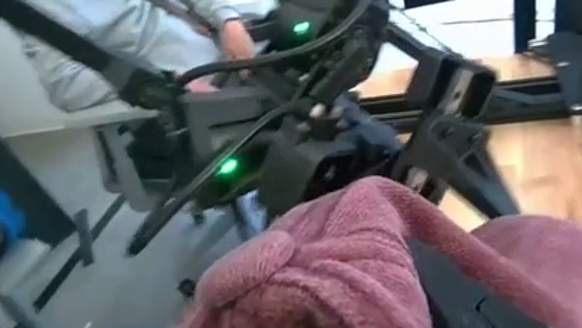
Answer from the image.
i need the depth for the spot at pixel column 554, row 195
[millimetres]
443 millimetres
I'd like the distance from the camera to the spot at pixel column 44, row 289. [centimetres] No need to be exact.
208 centimetres
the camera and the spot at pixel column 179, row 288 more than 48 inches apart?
yes
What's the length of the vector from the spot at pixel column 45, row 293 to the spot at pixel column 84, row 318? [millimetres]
317 millimetres
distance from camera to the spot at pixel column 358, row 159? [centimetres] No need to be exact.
27 centimetres
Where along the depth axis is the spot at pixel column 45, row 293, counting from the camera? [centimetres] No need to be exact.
206 centimetres
